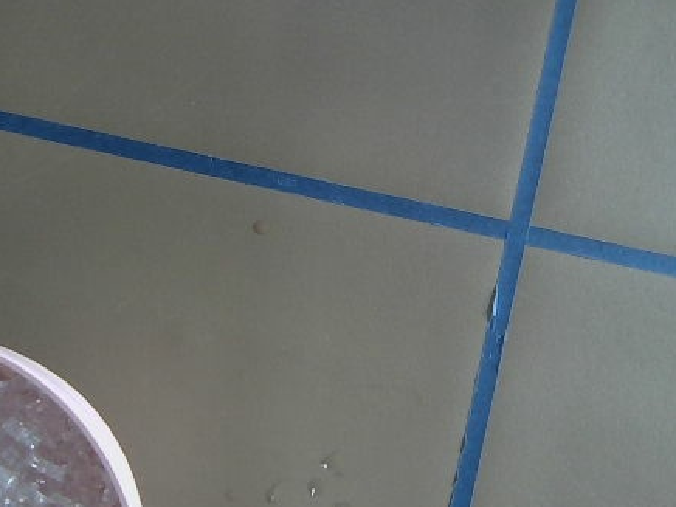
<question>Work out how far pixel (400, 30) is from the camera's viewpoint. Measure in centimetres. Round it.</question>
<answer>37cm</answer>
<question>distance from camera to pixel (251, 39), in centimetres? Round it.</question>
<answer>37cm</answer>
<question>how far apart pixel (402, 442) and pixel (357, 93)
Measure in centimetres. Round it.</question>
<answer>18cm</answer>
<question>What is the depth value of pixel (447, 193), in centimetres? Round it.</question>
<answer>37cm</answer>
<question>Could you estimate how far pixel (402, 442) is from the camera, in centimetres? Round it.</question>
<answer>37cm</answer>
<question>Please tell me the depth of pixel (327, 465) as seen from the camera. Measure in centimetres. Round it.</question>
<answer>37cm</answer>
